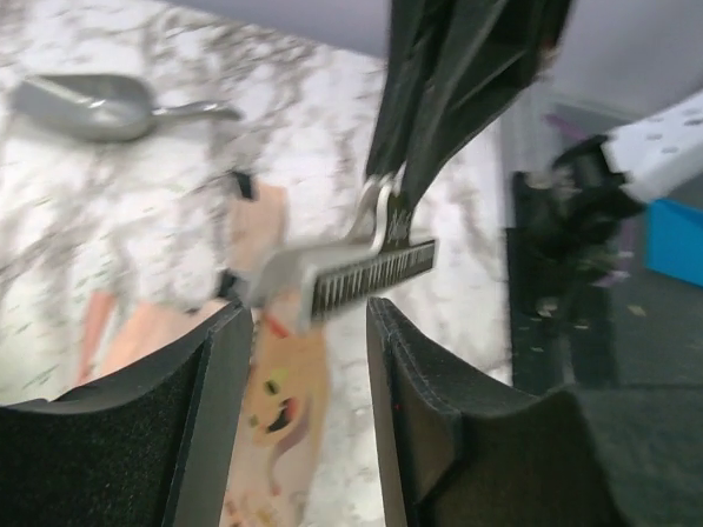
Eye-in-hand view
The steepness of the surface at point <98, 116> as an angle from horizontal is 7 deg.
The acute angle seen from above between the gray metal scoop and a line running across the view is 4 deg.
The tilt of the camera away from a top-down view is 30 deg.
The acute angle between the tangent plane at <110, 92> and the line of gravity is 62 deg.
